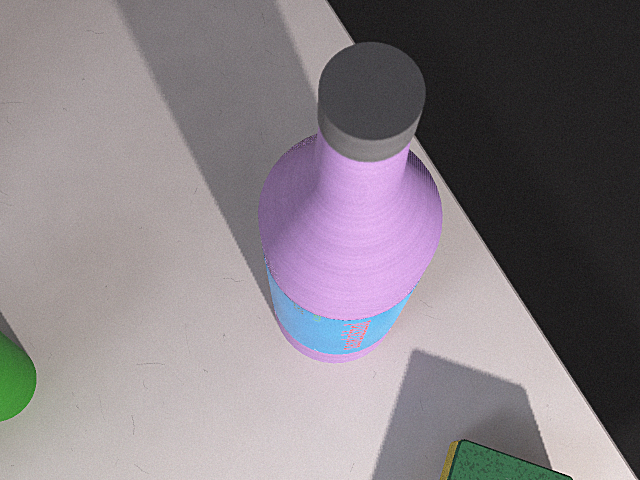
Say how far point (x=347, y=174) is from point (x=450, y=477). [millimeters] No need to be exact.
roughly 262mm

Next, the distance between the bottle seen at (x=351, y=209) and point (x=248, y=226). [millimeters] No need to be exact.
I get 255mm.

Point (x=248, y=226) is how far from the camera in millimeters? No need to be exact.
It's 536mm away.

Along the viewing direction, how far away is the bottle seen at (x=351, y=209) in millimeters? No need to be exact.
The bottle seen at (x=351, y=209) sits about 288mm away.

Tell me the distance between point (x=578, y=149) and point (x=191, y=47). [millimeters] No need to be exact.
Estimated: 1127mm.

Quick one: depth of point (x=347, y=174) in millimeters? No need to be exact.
Approximately 260mm.

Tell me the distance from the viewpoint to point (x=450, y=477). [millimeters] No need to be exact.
Approximately 464mm.

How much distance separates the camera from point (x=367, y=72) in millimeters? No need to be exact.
Roughly 235mm from the viewpoint.

